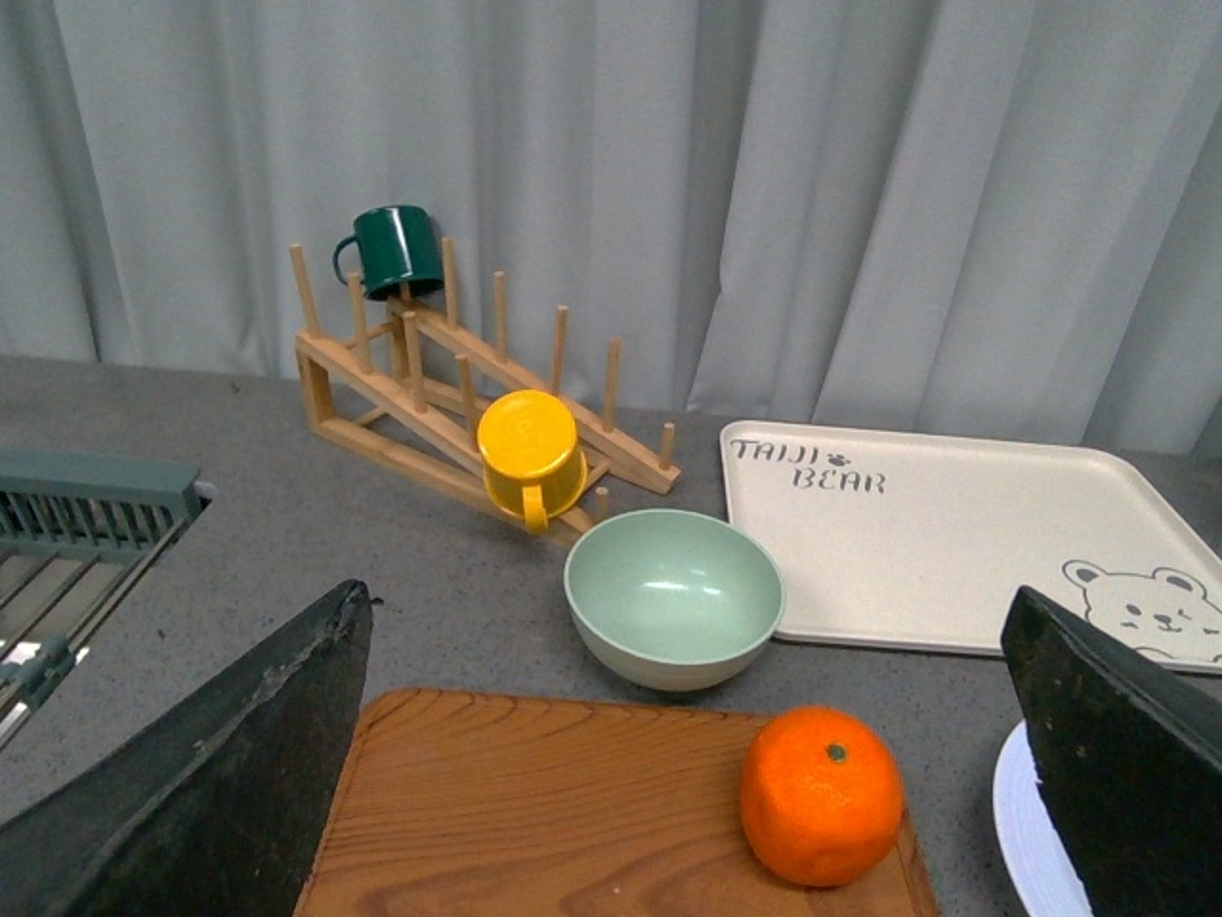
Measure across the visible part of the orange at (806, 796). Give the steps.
Real span ≈ 7.3 cm
Edges: (739, 796), (904, 796)
Span in the image = 904 - 739 = 165 px
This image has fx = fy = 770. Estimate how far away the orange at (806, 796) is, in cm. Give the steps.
Distance from the camera = focal length × real span / span in the image = 770 × 7.3 / 165 = 34.1 cm
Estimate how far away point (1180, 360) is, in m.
0.718
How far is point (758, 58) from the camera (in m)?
0.577
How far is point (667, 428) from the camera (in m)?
0.623
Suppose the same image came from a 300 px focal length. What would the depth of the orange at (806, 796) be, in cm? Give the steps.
Distance from the camera = focal length × real span / span in the image = 300 × 7.3 / 165 = 13.3 cm
